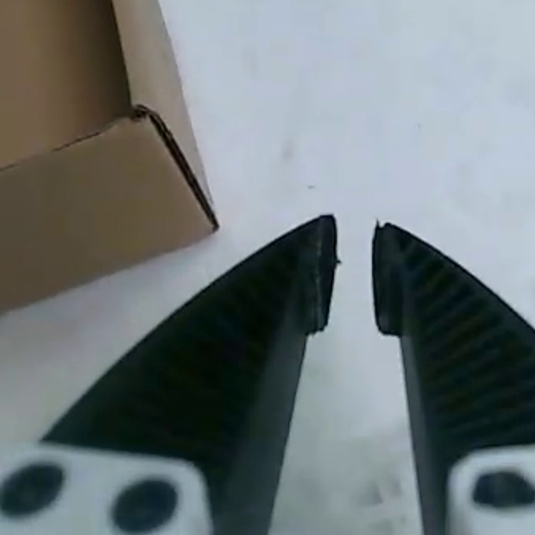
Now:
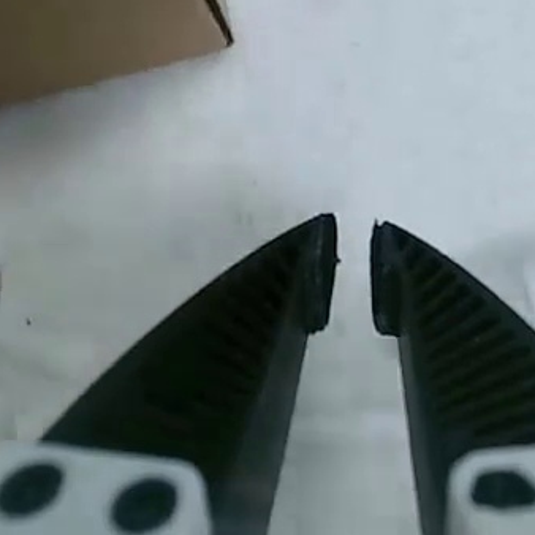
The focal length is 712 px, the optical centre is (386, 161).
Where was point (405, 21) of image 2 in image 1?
[365, 199]
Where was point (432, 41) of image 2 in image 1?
[391, 213]
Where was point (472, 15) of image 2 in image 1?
[423, 187]
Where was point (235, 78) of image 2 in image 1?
[216, 265]
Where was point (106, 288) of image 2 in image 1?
hidden
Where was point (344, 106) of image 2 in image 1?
hidden
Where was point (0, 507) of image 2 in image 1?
on the gripper
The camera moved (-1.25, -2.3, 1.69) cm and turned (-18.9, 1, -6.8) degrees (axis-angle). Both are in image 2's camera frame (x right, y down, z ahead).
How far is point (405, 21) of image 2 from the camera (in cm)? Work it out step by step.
Match in image 1: (365, 199)
Lens distortion: small
Corrected for the turn = (365, 199) rotated by (18.9, -1, 6.8) degrees = (361, -44)
Shift in y = -44 - 21 = -65 px
Pixels from centre = -44 - 161 = -205 px
Depth = (focal length * move down - pixels from centre * move ahead) / shift = (712 * (-2.3) - (-205) * 1.69) / (-65) = (-1637.6 - (-346.45)) / (-65) = -1291.15 / (-65) = 19.9 cm
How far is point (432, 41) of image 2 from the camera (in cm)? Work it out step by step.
Match in image 1: (391, 213)
Lens distortion: small
Corrected for the turn = (391, 213) rotated by (18.9, -1, 6.8) degrees = (386, -26)
Shift in y = -26 - 41 = -67 px
Pixels from centre = -26 - 161 = -187 px
Depth = (focal length * move down - pixels from centre * move ahead) / shift = (712 * (-2.3) - (-187) * 1.69) / (-67) = (-1637.6 - (-316.03)) / (-67) = -1321.57 / (-67) = 19.7 cm
